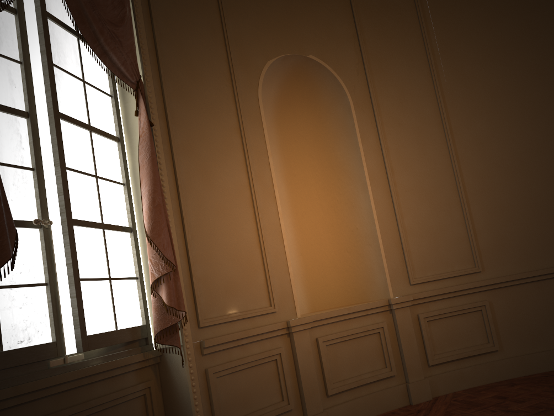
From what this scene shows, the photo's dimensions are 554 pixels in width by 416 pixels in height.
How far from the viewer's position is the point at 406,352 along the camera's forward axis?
4.04m

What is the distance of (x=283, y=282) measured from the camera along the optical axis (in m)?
3.76

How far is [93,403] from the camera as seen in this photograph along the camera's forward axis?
8.70 ft

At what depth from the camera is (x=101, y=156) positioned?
315 centimetres

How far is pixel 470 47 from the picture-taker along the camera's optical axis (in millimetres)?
4760

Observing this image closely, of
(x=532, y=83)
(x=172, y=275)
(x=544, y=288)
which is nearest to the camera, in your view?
(x=172, y=275)

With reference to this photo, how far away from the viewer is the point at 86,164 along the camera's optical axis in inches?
118

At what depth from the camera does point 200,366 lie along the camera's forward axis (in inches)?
122

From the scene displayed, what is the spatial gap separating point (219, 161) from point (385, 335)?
1.98 metres

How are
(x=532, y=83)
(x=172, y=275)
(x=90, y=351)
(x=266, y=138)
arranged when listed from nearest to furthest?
(x=90, y=351) → (x=172, y=275) → (x=266, y=138) → (x=532, y=83)

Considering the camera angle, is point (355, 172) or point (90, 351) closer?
point (90, 351)

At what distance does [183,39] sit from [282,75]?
3.67 ft

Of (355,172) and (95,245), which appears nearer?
(95,245)

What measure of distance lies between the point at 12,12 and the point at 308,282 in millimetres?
2935

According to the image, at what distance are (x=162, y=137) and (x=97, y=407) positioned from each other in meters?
1.72

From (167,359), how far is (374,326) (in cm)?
175

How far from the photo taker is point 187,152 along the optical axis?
3.49m

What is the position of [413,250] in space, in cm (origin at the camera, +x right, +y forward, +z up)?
(123, 433, -38)

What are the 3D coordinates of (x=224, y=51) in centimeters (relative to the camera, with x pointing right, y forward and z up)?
(-42, 399, 124)

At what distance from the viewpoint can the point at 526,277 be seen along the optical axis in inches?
170

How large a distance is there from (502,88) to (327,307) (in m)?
2.68

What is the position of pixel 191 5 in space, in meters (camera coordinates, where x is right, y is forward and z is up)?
(-0.66, 3.90, 1.56)
